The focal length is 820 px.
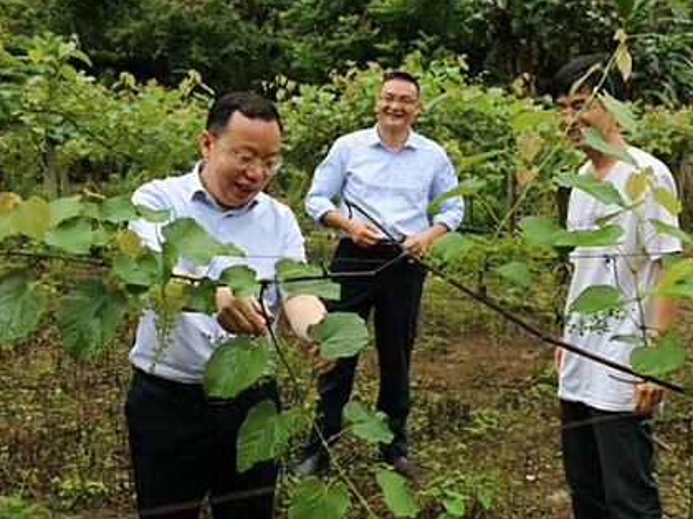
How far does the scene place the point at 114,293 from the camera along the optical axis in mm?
1036

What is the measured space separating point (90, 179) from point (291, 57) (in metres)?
9.72

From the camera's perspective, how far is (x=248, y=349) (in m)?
1.10

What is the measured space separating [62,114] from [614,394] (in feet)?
6.45

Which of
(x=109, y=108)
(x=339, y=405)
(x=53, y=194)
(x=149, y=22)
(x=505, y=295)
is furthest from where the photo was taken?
(x=149, y=22)

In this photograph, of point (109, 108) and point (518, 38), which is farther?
point (518, 38)

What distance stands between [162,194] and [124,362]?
304 centimetres

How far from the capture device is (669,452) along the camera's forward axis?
12.4 feet

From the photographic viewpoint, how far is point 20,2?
1642 centimetres

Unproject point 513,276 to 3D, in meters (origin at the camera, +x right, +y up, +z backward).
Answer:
(0.26, -0.03, -1.27)

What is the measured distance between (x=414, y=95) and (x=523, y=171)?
207 cm

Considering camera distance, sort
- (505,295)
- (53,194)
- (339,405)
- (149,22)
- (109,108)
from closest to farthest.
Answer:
(339,405) < (109,108) < (53,194) < (505,295) < (149,22)

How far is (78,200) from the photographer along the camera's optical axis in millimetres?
1027

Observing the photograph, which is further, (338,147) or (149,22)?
(149,22)

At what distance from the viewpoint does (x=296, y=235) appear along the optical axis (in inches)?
78.9

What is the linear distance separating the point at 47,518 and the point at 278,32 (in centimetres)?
1525

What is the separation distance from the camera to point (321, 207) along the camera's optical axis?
10.8 ft

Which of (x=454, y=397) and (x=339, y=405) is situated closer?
(x=339, y=405)

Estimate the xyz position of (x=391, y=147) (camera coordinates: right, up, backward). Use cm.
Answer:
(18, 46, -337)

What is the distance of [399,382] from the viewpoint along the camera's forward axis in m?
3.38

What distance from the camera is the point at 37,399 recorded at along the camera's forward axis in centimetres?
407

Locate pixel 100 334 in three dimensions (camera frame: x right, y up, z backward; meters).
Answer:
(-0.31, -0.09, -1.01)

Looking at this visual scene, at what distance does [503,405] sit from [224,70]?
12.9 meters
